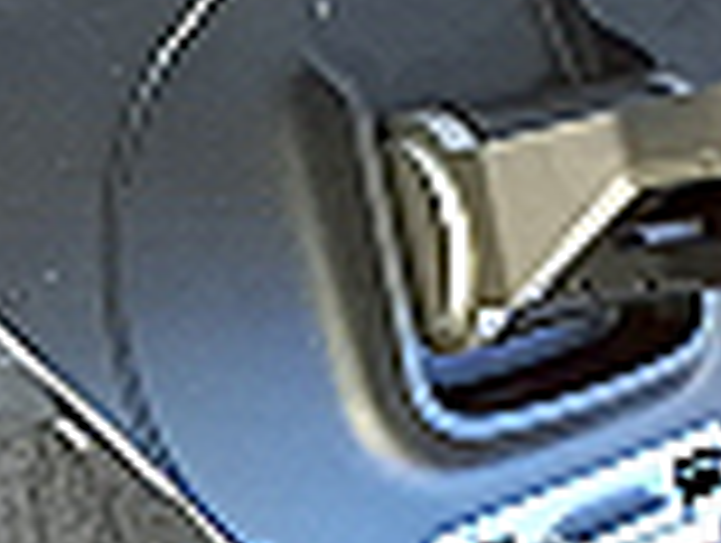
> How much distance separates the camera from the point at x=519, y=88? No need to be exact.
around 21 inches
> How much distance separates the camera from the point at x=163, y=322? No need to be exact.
around 16 inches
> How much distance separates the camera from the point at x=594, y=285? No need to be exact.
around 14 inches
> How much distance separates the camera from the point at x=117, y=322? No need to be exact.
around 16 inches
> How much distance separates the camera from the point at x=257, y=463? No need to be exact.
around 17 inches
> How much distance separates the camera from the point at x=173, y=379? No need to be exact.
around 16 inches
